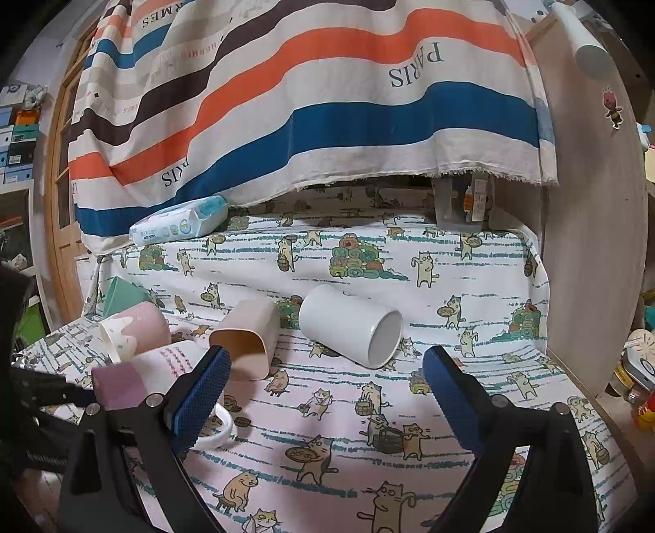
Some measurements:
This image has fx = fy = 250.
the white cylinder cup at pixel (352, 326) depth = 27.4 cm
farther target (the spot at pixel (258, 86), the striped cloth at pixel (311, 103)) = the spot at pixel (258, 86)
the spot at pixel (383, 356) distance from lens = 28.1 cm
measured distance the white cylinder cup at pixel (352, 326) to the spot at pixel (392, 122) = 28.9 cm
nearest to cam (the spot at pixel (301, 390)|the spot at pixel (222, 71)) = the spot at pixel (301, 390)
